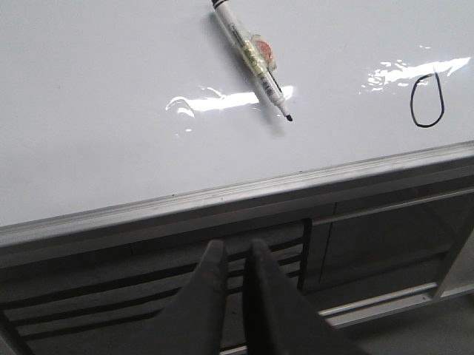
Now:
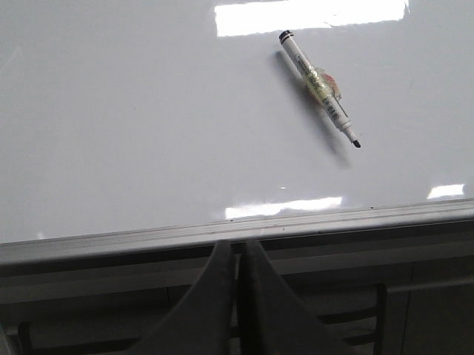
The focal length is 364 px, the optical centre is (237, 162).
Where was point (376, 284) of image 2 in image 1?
[304, 219]
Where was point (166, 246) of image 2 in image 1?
[113, 223]
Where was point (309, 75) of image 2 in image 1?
[244, 47]
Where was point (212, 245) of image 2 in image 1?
[157, 217]
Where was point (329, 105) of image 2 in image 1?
[263, 80]
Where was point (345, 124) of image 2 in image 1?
[279, 100]
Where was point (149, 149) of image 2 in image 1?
[82, 130]
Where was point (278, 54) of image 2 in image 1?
[212, 16]
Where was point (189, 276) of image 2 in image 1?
[138, 235]
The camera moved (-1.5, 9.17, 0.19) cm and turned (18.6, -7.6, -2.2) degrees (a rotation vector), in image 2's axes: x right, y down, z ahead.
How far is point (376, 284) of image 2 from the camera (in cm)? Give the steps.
Match in image 1: (304, 219)
Lens distortion: small
With the camera's turn undone = (304, 219) rotated by (-18.6, 7.6, 2.2) degrees = (362, 361)
Disparity in y = 361 - 284 = 77 px
Pixels from centre = 361 - 162 = 199 px
Depth = (focal length * move down - pixels from centre * move ahead) / disparity = (364 * 9.17 - 199 * 0.19) / 77 = (3337.88 - 37.81) / 77 = 3300.07 / 77 = 42.9 cm
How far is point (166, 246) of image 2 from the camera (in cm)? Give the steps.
Match in image 1: (113, 223)
Lens distortion: small
With the camera's turn undone = (113, 223) rotated by (-18.6, 7.6, 2.2) degrees = (150, 347)
Disparity in y = 347 - 246 = 101 px
Pixels from centre = 347 - 162 = 185 px
Depth = (focal length * move down - pixels from centre * move ahead) / disparity = (364 * 9.17 - 185 * 0.19) / 101 = (3337.88 - 35.15) / 101 = 3302.73 / 101 = 32.7 cm
